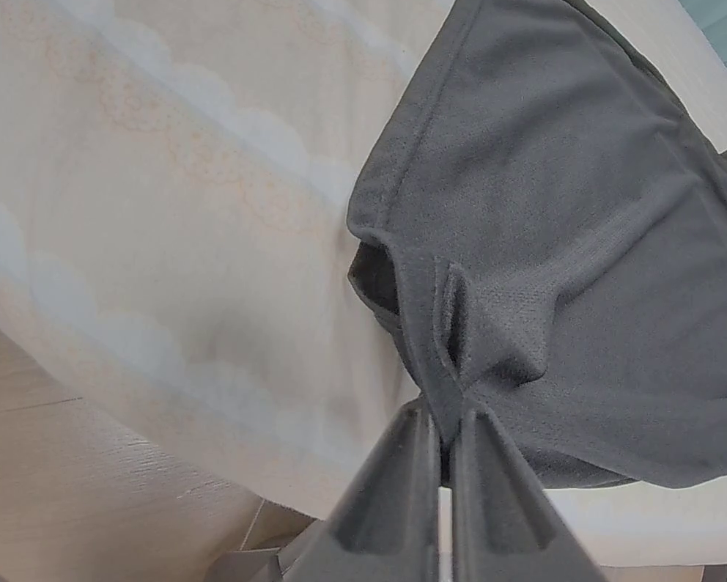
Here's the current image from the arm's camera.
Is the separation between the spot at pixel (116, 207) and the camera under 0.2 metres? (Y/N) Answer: Y
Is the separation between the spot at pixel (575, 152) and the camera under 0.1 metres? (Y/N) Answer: N
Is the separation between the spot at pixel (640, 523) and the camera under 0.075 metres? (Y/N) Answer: N
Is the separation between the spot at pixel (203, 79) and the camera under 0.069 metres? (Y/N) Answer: N
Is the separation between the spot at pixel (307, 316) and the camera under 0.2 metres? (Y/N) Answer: Y
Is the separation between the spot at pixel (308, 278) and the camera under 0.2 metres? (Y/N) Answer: Y
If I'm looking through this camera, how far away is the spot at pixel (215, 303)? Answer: 0.111 metres
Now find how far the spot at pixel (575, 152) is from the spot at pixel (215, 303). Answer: 0.188 metres
